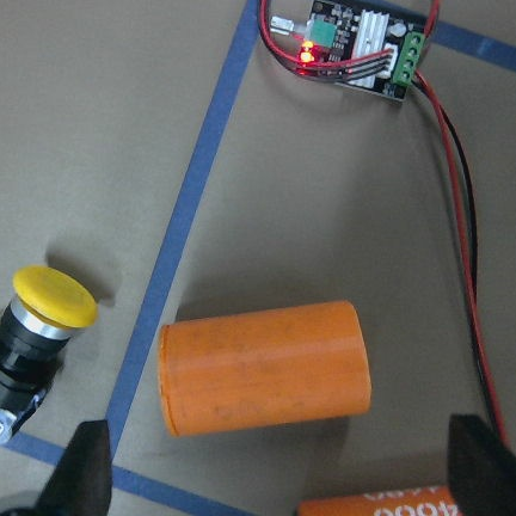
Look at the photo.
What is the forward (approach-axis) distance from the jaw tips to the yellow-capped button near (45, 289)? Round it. 7 cm
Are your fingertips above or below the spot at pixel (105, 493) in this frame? above
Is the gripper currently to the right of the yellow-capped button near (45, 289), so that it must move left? yes
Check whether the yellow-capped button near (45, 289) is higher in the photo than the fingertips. yes
